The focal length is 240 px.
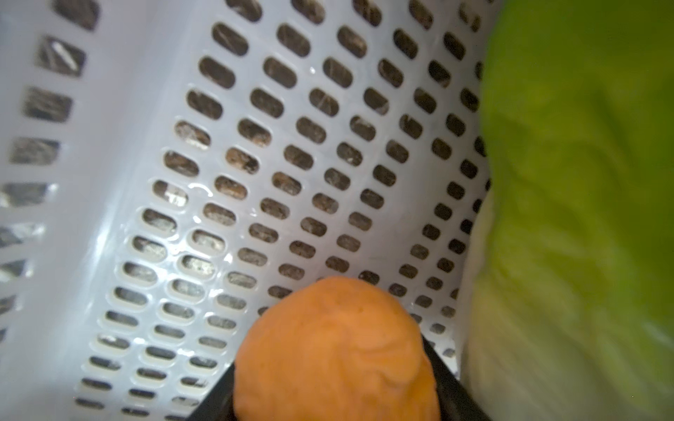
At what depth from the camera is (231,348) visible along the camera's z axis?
0.098 meters

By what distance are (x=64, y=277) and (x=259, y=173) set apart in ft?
0.225

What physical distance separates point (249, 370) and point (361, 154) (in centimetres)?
7.1

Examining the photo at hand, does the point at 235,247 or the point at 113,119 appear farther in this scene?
the point at 235,247

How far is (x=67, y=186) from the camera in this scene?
6.8 centimetres

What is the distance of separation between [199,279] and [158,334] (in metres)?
0.027

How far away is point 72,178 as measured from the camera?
0.068m

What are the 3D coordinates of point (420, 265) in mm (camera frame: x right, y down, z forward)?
(37, 22, 104)

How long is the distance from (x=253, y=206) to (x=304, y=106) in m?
0.036

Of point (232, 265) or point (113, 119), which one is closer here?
point (113, 119)

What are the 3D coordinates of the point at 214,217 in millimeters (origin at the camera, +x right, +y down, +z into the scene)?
(-42, 2, 82)

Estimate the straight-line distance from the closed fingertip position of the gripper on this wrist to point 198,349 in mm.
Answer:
54

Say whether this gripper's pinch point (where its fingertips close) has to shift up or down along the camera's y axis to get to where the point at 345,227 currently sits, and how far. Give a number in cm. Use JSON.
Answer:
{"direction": "up", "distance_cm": 4.4}

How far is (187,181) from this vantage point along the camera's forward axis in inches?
2.98

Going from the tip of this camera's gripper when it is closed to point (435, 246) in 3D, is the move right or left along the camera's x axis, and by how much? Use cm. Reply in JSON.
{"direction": "right", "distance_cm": 4.5}

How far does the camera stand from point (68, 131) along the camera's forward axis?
6.4 centimetres

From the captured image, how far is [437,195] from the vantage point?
0.313 ft

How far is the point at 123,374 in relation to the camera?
0.090 m

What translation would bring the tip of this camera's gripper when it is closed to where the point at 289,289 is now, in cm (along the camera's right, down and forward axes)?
(-1.7, -2.1, 0.1)

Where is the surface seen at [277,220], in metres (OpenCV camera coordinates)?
(-0.021, 0.003, 0.087)

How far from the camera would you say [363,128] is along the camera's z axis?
81 millimetres

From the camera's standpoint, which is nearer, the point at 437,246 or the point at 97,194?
the point at 97,194

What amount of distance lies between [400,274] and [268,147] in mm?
72

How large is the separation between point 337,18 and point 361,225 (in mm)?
64

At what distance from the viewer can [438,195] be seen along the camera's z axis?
96 mm
